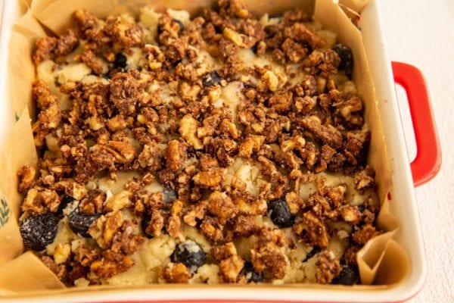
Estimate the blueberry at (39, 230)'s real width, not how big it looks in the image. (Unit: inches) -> Approximately 0.7 in.
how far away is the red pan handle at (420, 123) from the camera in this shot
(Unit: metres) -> Approximately 0.474 m.
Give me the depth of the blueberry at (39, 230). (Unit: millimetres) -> Approximately 457 mm.
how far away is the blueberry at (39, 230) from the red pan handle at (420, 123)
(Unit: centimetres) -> Approximately 21.4 cm.
